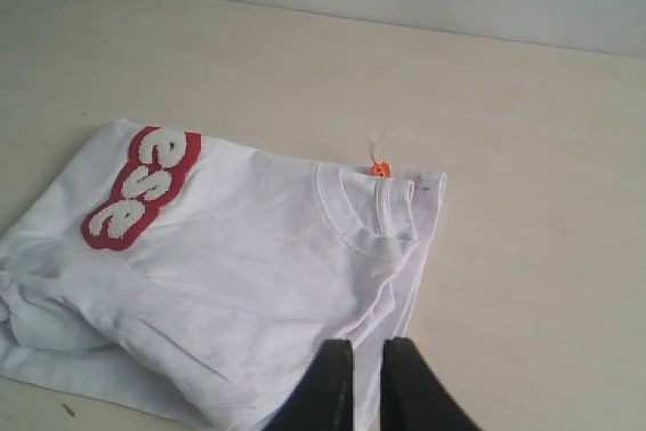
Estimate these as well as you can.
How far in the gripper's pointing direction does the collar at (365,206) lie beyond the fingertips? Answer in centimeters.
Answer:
I'd say 31.5cm.
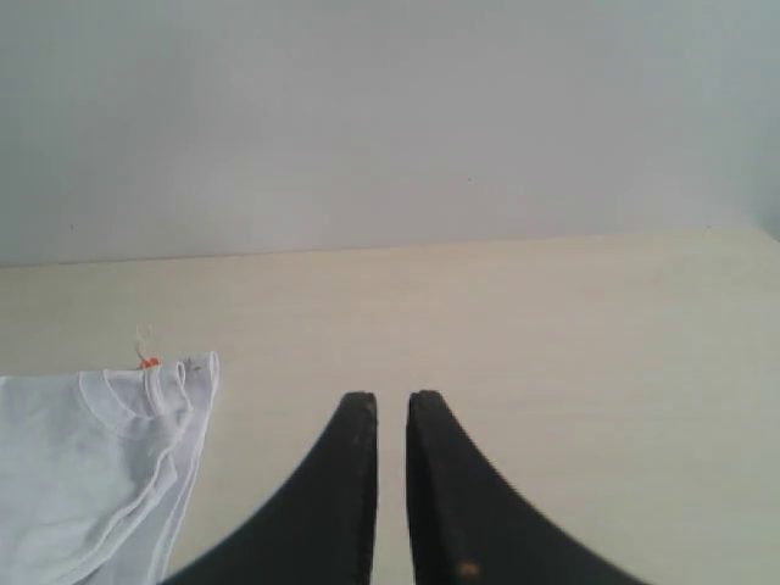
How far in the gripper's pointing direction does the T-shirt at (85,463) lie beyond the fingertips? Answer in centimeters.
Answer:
I'd say 25.0cm.
